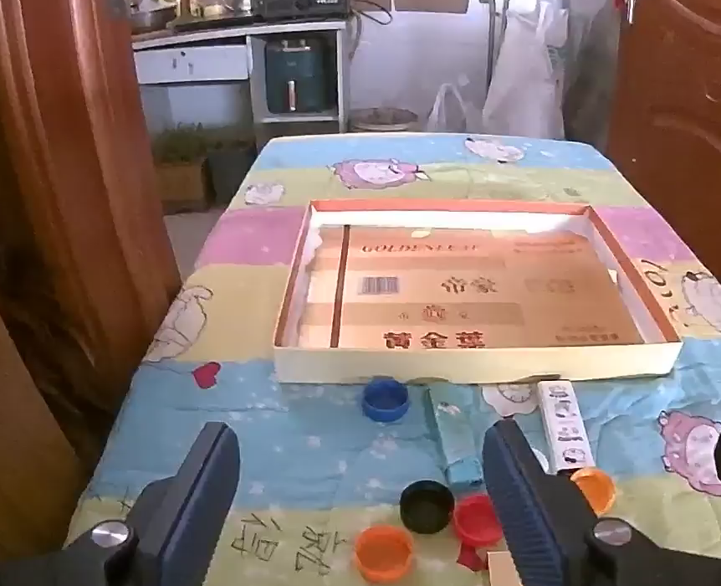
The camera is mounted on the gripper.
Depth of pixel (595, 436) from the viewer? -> Approx. 12.0 inches
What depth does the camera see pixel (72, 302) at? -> Approx. 12.2 inches
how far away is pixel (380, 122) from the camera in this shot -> Approx. 80.3 inches
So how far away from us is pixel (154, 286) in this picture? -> Approx. 15.9 inches
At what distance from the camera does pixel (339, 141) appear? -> Approx. 30.7 inches
